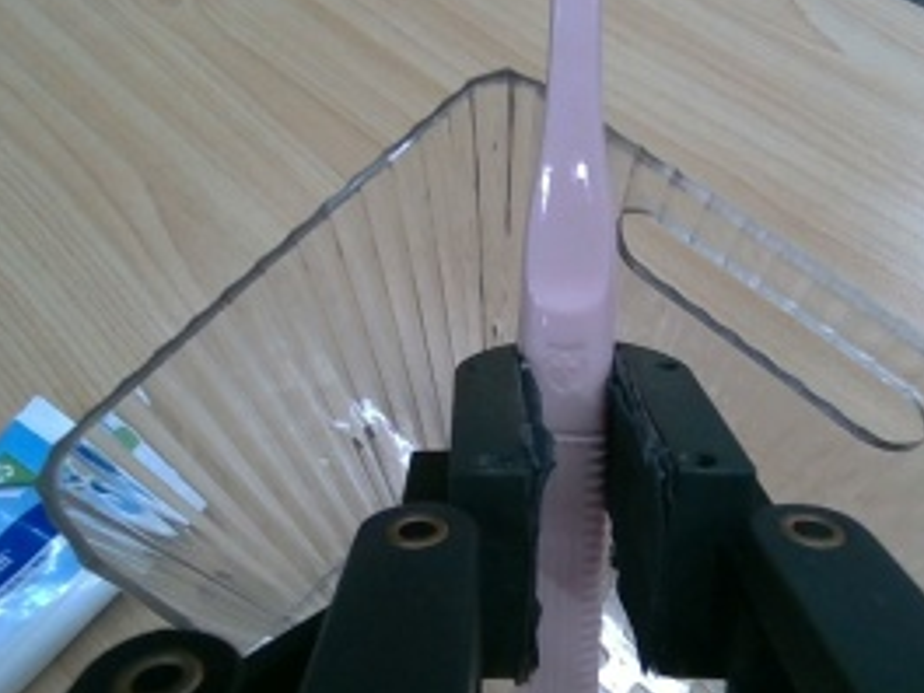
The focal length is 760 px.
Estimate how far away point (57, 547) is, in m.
0.182
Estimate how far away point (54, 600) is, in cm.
17.5
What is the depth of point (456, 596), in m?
0.062
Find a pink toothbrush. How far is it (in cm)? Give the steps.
Position in the image: (572, 278)
Endpoints: (525, 362), (609, 365)
Size in the image = sqrt((609 - 525)^2 + (365 - 362)^2) = 84 px
True size: about 1.0 cm
Depth = focal length * true size / size in the image = 760 * 1.0 / 84 = 9.0 cm
